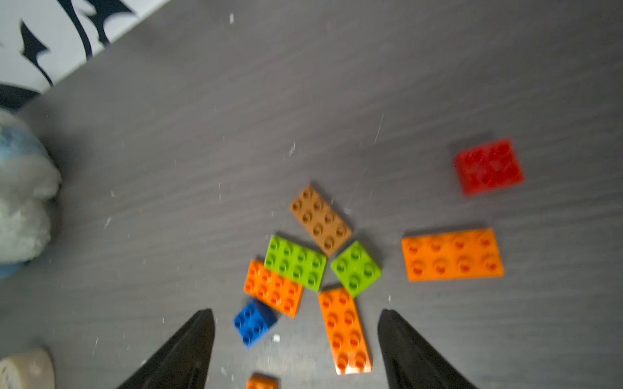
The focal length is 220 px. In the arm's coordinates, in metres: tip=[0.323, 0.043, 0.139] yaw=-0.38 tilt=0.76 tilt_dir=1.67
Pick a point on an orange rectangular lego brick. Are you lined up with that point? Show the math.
Orange rectangular lego brick: pixel (312, 211)
Going straight down, the gripper lands at: (354, 281)
Error right in the picture ≈ -0.041 m
Error up in the picture ≈ 0.060 m
Picture right, in the arm's axes = (cos(yaw), sin(yaw)) = (cos(-0.38), sin(-0.38)) = (0.929, -0.371)
Picture up, in the arm's axes = (-sin(yaw), cos(yaw)) = (0.371, 0.929)
Move = error right × picture right + error up × picture up = -0.041 × (0.929, -0.371) + 0.060 × (0.371, 0.929) = (-0.016, 0.071) m
Target = tip + move = (0.323, 0.043) + (-0.016, 0.071) = (0.307, 0.114) m
Length of the move = √((-0.016)² + 0.071²) = 0.073 m
Lined up (within 0.02 m)? 0.073 ≥ 0.02, so no
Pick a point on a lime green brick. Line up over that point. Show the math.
Lime green brick: pixel (297, 262)
Going straight down, the gripper lands at: (354, 281)
Error right in the picture ≈ -0.060 m
Error up in the picture ≈ 0.012 m
Picture right, in the arm's axes = (cos(yaw), sin(yaw)) = (cos(-0.38), sin(-0.38)) = (0.929, -0.371)
Picture up, in the arm's axes = (-sin(yaw), cos(yaw)) = (0.371, 0.929)
Move = error right × picture right + error up × picture up = -0.060 × (0.929, -0.371) + 0.012 × (0.371, 0.929) = (-0.051, 0.033) m
Target = tip + move = (0.323, 0.043) + (-0.051, 0.033) = (0.272, 0.076) m
Length of the move = √((-0.051)² + 0.033²) = 0.061 m
Lined up to begin with (within 0.02 m)? 0.061 ≥ 0.02, so no
